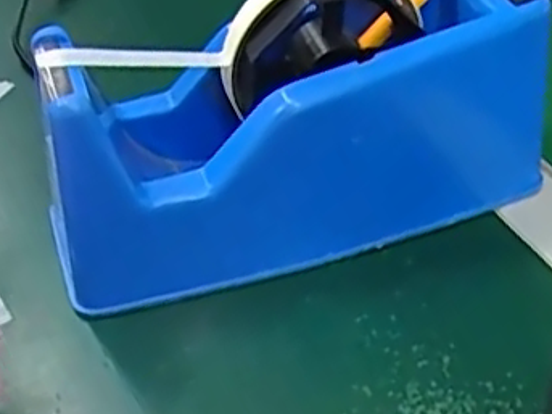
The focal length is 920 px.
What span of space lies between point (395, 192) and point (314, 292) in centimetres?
5.2

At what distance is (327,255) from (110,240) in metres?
0.089

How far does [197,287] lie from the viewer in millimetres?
363

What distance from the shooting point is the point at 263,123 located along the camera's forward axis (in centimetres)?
33.5

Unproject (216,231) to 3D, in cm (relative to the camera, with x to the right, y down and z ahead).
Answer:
(-2.3, 0.9, 35.1)

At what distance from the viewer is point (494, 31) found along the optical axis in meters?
0.345

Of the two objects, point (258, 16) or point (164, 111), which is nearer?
point (258, 16)

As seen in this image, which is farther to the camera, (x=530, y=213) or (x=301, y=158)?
(x=530, y=213)

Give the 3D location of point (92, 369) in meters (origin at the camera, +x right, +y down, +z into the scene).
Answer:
(-0.067, 0.059, 0.338)

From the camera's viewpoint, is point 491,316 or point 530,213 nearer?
point 491,316

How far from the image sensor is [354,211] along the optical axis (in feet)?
1.211

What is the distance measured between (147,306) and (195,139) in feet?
0.239

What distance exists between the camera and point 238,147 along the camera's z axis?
0.340 m

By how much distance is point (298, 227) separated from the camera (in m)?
0.363

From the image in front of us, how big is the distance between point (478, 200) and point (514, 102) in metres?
0.045

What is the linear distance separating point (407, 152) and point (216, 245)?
0.084m

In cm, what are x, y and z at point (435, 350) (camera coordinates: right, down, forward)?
(5.9, 5.3, 34.3)

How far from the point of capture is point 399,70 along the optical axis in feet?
1.112

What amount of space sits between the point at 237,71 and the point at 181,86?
36 millimetres

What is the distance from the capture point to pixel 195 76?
0.380 metres

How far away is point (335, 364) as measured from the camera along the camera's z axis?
1.121ft
